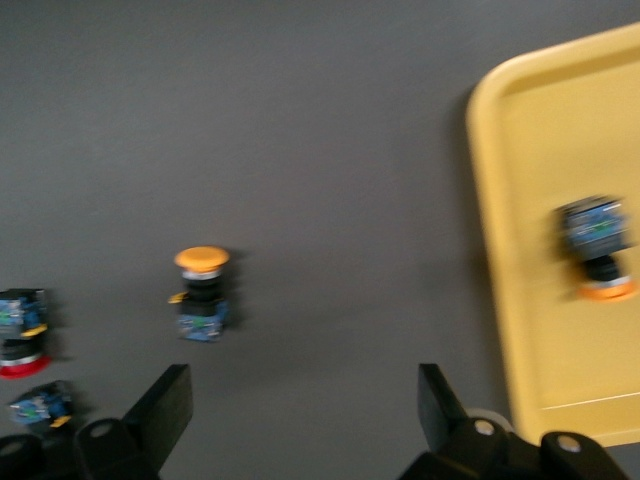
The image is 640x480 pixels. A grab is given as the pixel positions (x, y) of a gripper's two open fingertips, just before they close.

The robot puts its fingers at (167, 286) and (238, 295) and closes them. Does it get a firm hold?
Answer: Yes

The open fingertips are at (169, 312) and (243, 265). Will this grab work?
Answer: Yes

